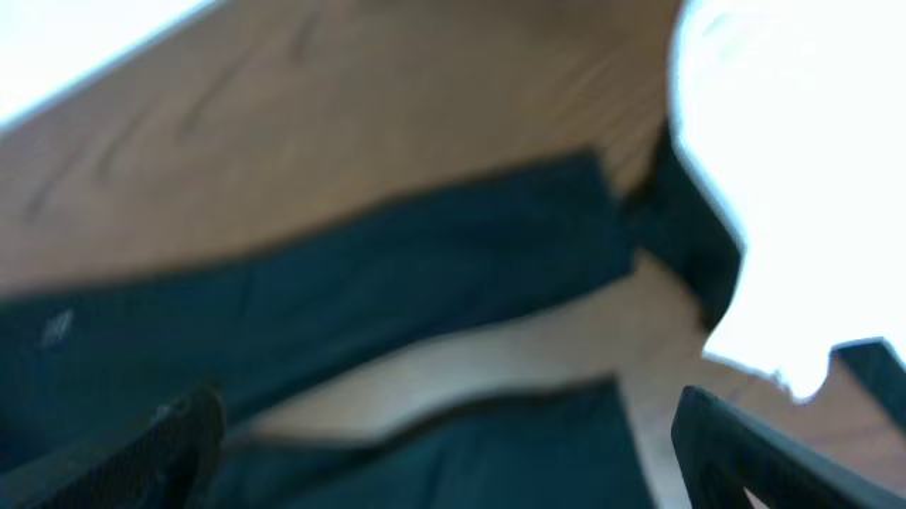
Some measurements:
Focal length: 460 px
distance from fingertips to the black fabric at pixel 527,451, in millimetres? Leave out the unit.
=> 325
